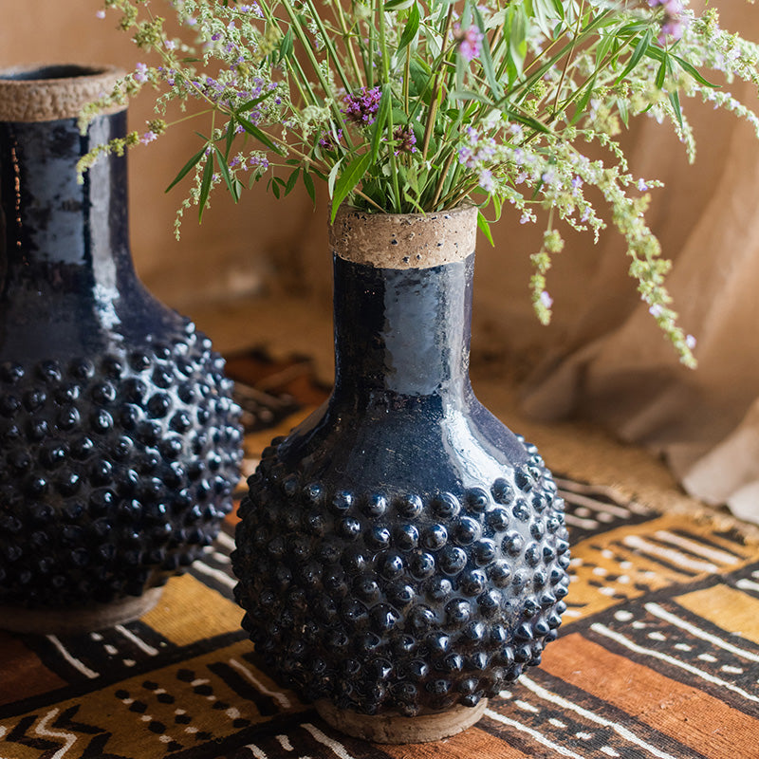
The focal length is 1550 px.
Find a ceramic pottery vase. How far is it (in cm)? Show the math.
Location: (399, 505)
Endpoints: (399, 740), (403, 216)
Span in the image = sqrt((403 - 399)^2 + (740 - 216)^2) = 524 px
Actual span ≈ 35.2 cm
Distance = focal length * actual span / span in the image = 1550 * 35.2 / 524 = 104.1 cm
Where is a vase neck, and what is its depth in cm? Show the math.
Location: (402, 329)
Endpoints: (336, 344), (471, 312)
Span in the image = sqrt((471 - 336)^2 + (344 - 312)^2) = 139 px
Actual span ≈ 9.3 cm
Distance = focal length * actual span / span in the image = 1550 * 9.3 / 139 = 103.7 cm
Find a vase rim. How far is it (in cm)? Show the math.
Location: (403, 236)
Endpoints: (329, 238), (475, 236)
Span in the image = sqrt((475 - 329)^2 + (238 - 236)^2) = 146 px
Actual span ≈ 9.6 cm
Distance = focal length * actual span / span in the image = 1550 * 9.6 / 146 = 101.9 cm
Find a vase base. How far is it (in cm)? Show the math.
Location: (401, 723)
Endpoints: (327, 723), (481, 715)
Span in the image = sqrt((481 - 327)^2 + (723 - 715)^2) = 154 px
Actual span ≈ 11.0 cm
Distance = focal length * actual span / span in the image = 1550 * 11.0 / 154 = 110.7 cm
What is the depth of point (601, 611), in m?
1.314
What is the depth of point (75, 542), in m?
1.154
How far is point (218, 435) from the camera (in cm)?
122.0
